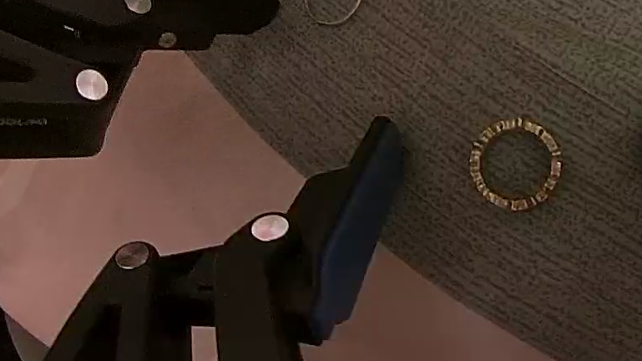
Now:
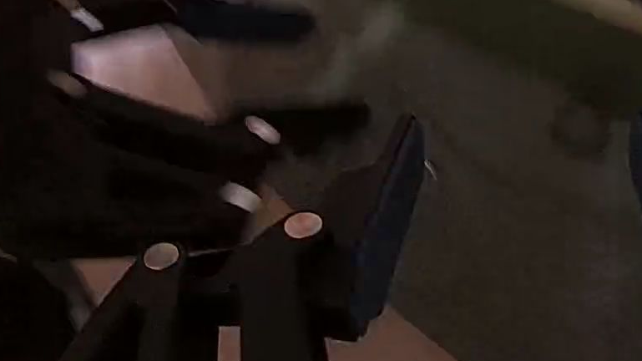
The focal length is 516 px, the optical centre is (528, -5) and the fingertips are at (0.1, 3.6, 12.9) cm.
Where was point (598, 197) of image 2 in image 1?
[587, 14]
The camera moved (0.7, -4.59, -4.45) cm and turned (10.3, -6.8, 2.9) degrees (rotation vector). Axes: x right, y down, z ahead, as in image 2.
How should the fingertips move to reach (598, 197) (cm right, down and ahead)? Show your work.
Match in image 1: (587, 14)
Lens distortion: too large to triangulate
Depth ≈ 17.7 cm
Right of the camera ≈ 2.5 cm
Down from the camera ≈ 7.4 cm
From the fingertips = (right, down, depth) - fingertips = (2.5, 7.4, 17.7) - (0.1, 3.6, 12.9) = (2.4, 3.8, 4.8) cm
Is that point where the fingertips would close? no
